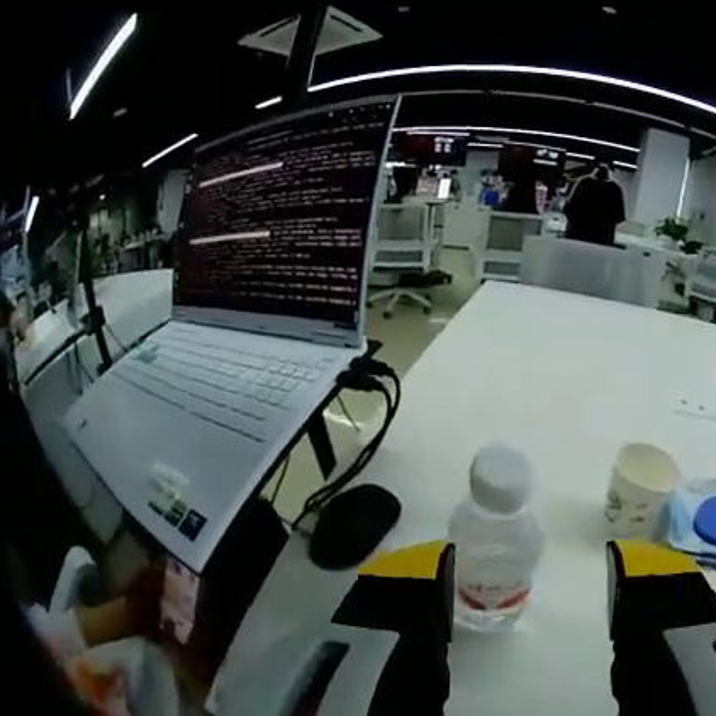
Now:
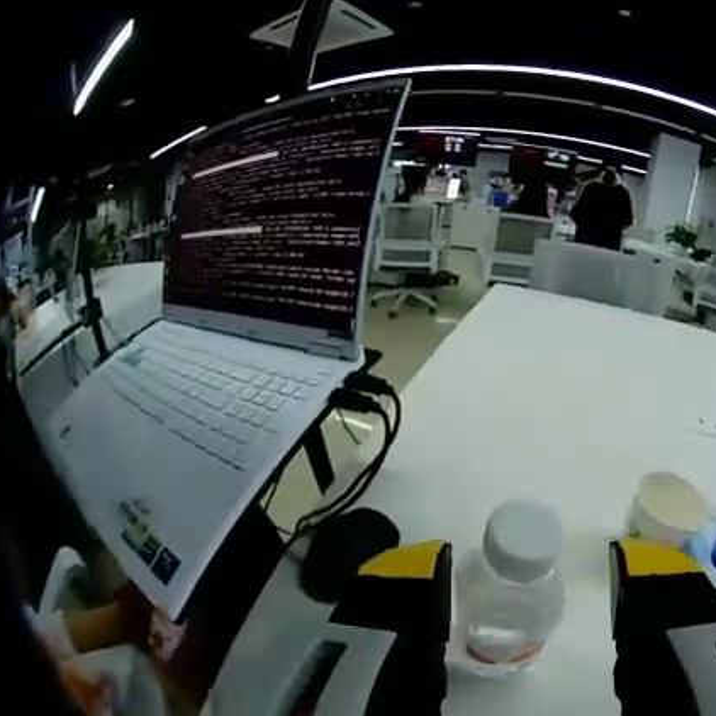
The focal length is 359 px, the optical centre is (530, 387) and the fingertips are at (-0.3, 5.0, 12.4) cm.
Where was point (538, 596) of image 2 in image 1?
[524, 531]
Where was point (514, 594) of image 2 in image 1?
[501, 531]
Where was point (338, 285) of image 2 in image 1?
[342, 282]
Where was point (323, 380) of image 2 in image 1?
[330, 365]
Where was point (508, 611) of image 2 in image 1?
[495, 551]
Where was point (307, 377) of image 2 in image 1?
[316, 363]
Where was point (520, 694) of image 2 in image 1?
[512, 653]
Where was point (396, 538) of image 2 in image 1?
[398, 511]
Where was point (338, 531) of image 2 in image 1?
[343, 509]
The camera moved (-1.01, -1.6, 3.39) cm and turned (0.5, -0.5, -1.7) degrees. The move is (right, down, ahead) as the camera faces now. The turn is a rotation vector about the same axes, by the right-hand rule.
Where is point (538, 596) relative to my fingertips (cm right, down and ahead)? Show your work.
Same point in image 1: (524, 531)
Lens distortion: too large to triangulate
Depth ≈ 13.1 cm
Right of the camera ≈ 0.3 cm
Down from the camera ≈ 8.7 cm
Offset = (right, down, depth) - fingertips = (0.3, 8.7, 13.1) - (-0.3, 5.0, 12.4) = (0.6, 3.7, 0.7) cm
Between the fingers? no
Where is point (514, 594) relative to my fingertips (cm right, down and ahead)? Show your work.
Same point in image 1: (501, 531)
Lens distortion: too large to triangulate
Depth ≈ 13.0 cm
Right of the camera ≈ -0.7 cm
Down from the camera ≈ 8.5 cm
Offset = (right, down, depth) - fingertips = (-0.7, 8.5, 13.0) - (-0.3, 5.0, 12.4) = (-0.4, 3.5, 0.6) cm
Between the fingers? no
